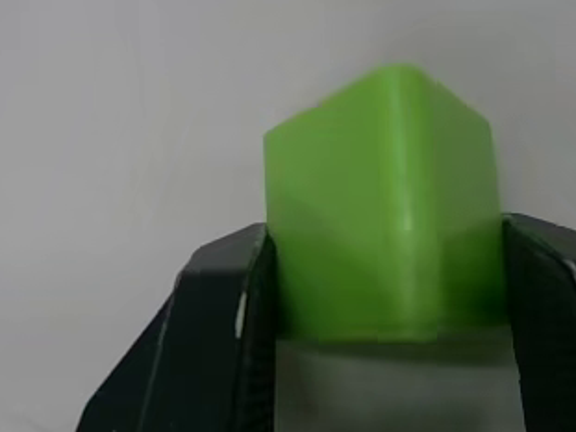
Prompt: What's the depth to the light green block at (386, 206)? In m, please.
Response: Approx. 0.079 m.

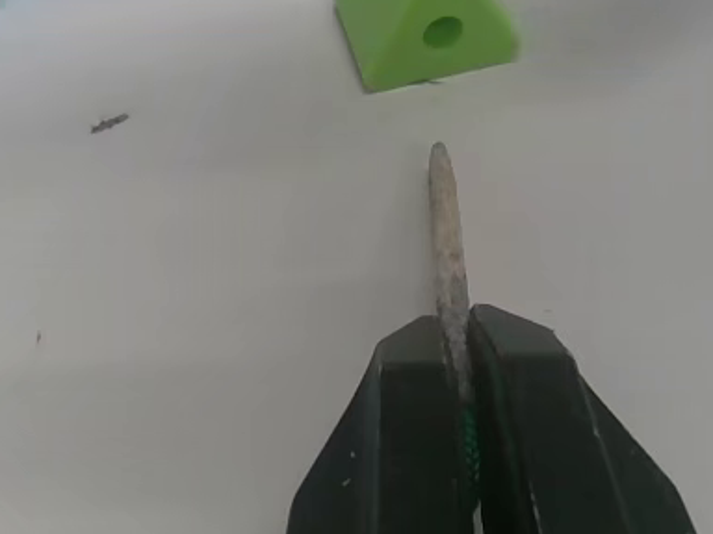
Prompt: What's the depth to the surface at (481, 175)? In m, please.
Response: Approx. 0.127 m.

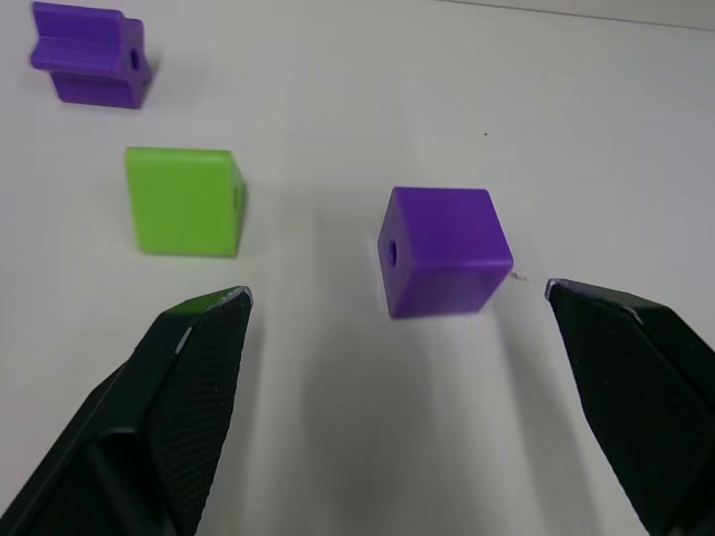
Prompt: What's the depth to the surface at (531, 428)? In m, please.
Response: Approx. 0.123 m.

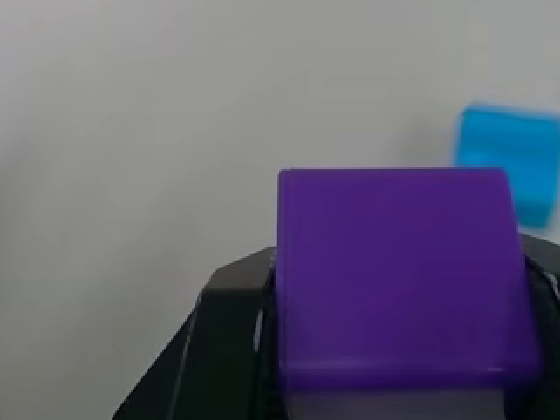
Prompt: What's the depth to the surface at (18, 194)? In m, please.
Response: Approx. 0.244 m.

